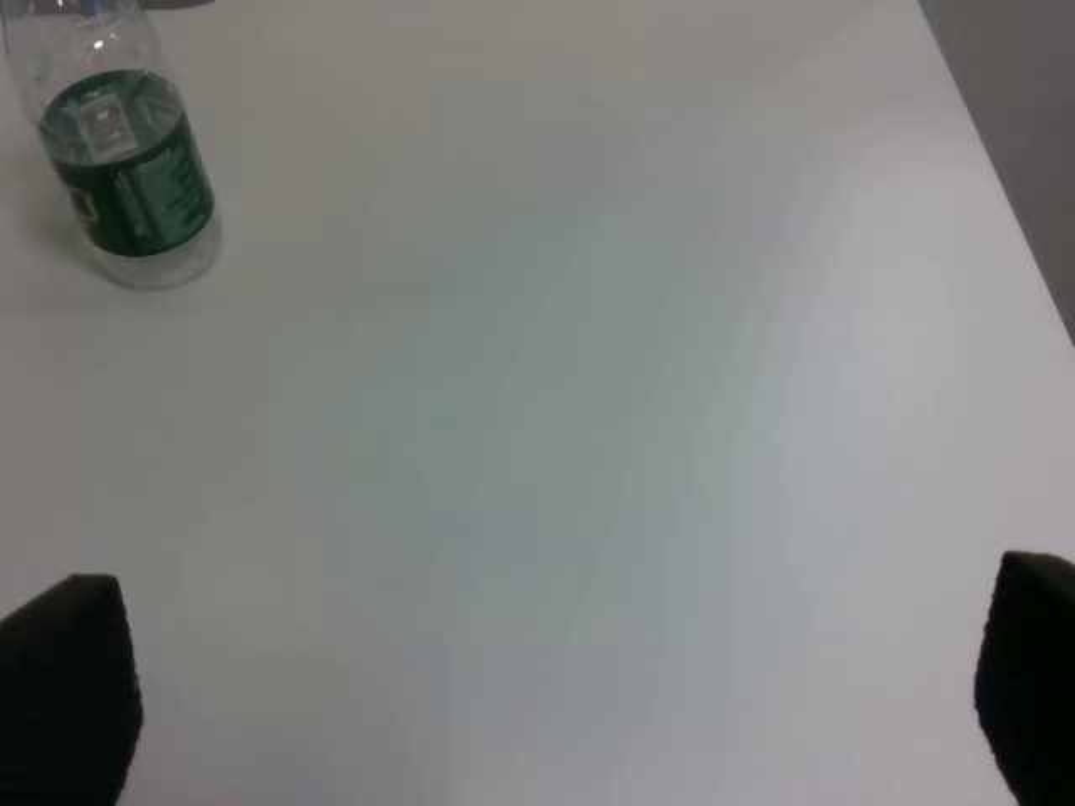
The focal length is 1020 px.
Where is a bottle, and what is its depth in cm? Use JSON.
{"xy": [103, 101], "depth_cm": 36.6}
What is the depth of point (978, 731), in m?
0.351
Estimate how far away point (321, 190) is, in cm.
49.7
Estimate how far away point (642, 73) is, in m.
0.578
